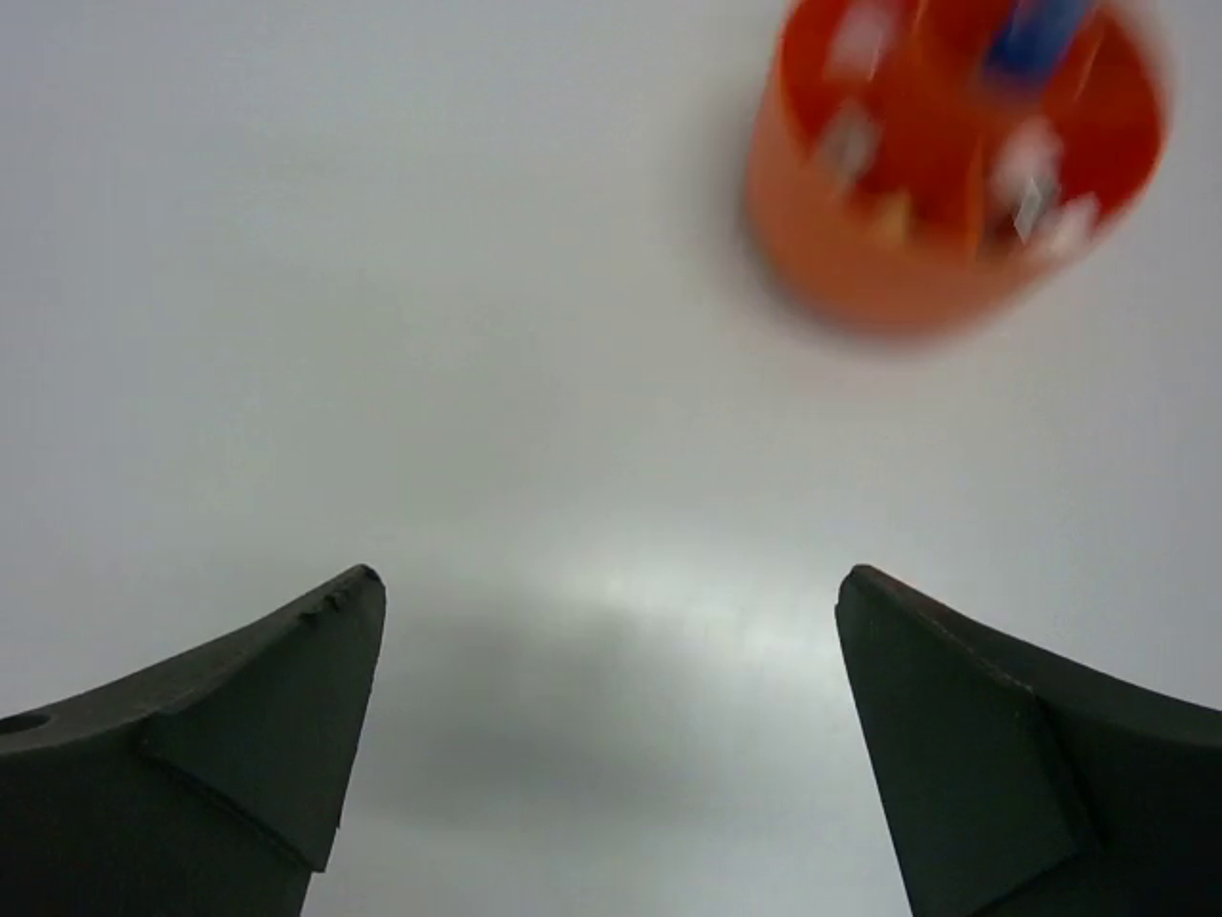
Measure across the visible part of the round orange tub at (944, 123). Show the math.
Physical size ≈ 15.2 cm
Edges: (749, 166), (1156, 166)
Apparent size = 1156 − 749 = 407 px
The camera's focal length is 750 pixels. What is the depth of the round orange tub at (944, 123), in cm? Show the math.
Depth = focal length × physical size ÷ apparent size = 750 × 15.2 ÷ 407 = 28.0 cm
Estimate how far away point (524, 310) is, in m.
0.357
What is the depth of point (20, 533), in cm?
32.4
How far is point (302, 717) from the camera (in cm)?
10.9
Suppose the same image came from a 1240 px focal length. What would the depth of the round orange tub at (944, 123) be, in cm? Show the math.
Depth = focal length × physical size ÷ apparent size = 1240 × 15.2 ÷ 407 = 46.3 cm
